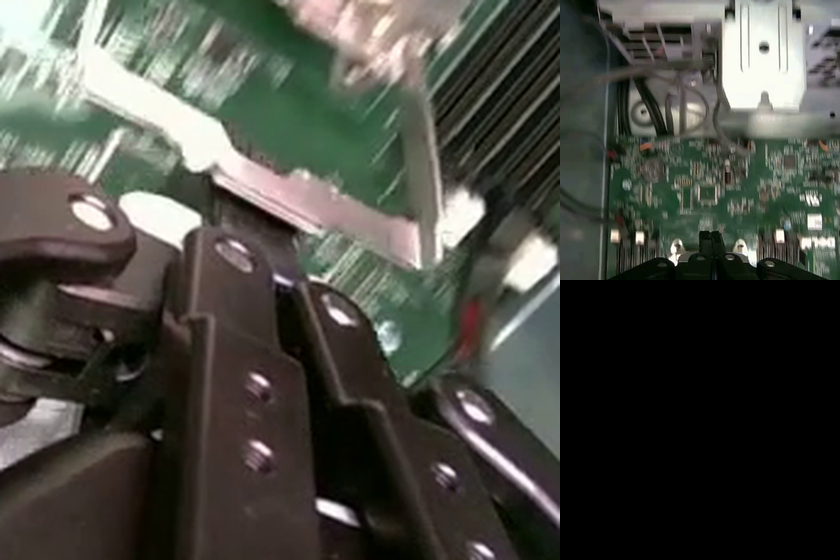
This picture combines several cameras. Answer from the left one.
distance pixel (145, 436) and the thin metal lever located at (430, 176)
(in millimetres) Approx. 121 mm.
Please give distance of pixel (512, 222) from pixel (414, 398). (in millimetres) Approx. 81 mm.
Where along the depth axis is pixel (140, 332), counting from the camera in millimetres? Approx. 115 mm.
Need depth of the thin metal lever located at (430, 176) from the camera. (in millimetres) Approx. 199 mm.
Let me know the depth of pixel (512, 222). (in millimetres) Approx. 199 mm.
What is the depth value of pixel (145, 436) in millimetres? Approx. 91 mm.
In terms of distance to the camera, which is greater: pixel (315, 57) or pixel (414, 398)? Pixel (315, 57).
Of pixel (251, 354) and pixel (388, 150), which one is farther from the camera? Pixel (388, 150).
